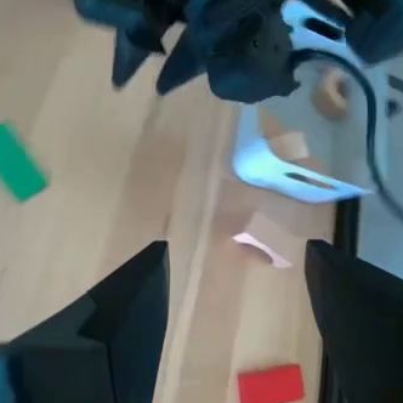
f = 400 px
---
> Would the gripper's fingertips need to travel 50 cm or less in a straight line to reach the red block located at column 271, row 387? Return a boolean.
true
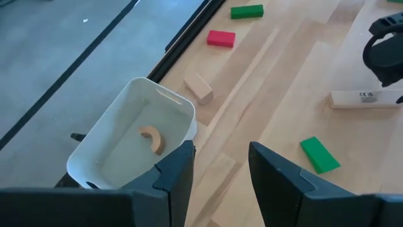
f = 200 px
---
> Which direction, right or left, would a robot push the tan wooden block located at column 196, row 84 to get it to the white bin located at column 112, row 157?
left
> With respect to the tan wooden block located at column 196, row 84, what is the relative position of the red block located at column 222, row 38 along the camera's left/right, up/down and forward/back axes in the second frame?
right: 5 cm, up: 11 cm, forward: 5 cm
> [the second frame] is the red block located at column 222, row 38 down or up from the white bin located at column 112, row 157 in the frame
up
